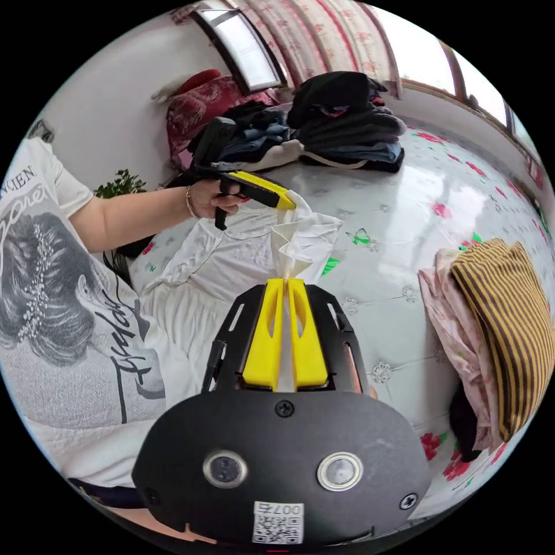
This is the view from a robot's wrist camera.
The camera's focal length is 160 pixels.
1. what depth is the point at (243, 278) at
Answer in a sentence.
It's 13.6in away.
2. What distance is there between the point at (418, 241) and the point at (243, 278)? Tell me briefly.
15.5in or so.
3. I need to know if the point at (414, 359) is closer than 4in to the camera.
No
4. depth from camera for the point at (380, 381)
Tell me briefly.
Roughly 7.4in.
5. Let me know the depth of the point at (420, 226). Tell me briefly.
Around 10.8in.
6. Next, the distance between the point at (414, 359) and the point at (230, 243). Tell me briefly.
Just about 18.5in.
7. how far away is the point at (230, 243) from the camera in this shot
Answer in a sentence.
The depth is 16.3in.
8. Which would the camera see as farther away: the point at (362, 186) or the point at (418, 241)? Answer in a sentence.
The point at (362, 186) is more distant.
